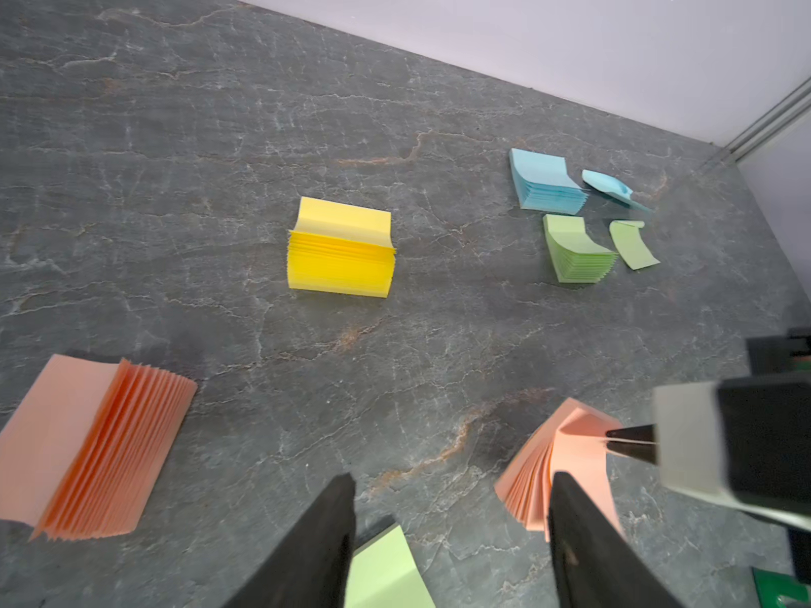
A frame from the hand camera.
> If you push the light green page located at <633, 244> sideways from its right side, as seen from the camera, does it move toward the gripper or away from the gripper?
toward the gripper
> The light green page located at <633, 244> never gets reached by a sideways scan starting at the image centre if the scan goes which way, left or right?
left
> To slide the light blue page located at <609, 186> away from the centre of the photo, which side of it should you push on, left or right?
left
